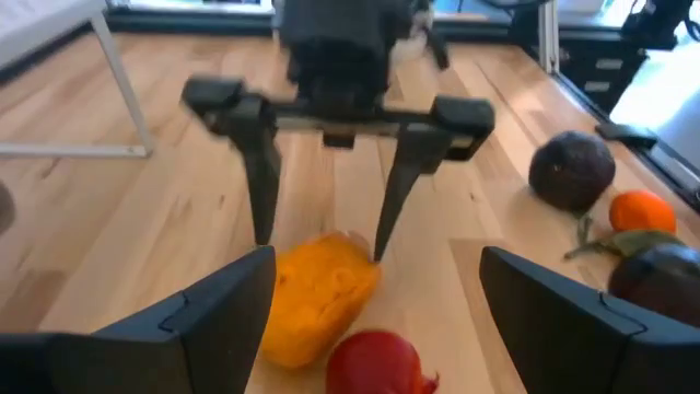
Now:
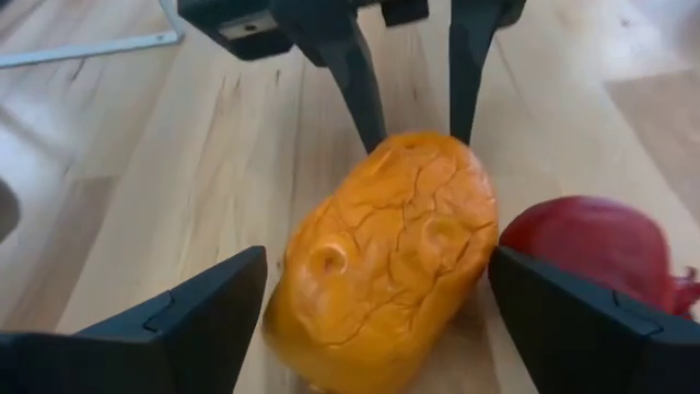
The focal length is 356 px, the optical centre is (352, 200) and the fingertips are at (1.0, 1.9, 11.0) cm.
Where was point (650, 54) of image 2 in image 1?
[483, 222]
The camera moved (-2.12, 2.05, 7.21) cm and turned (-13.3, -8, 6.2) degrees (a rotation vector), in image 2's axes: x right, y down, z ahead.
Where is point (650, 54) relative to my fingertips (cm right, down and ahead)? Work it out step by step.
Match in image 1: (483, 222)
Lens distortion: small
With the camera's turn undone = (483, 222) rotated by (13.3, 8, -6.2) degrees = (543, 119)
Shift in x = 543 - 650 = -107 px
Pixels from centre = 543 - 352 = 191 px
Depth = (focal length * move right - pixels from centre * move ahead) / shift = (356 * (-2.12) - 191 * 7.21) / (-107) = (-754.72 - 1377.11) / (-107) = -2131.83 / (-107) = 19.9 cm
Right of the camera: about 16.9 cm
Down from the camera: about -8.4 cm
From the fingertips = (right, down, depth) - fingertips = (16.9, -8.4, 19.9) - (1.0, 1.9, 11.0) = (15.9, -10.3, 8.9) cm
If I closed now, would that point be between the fingertips? no
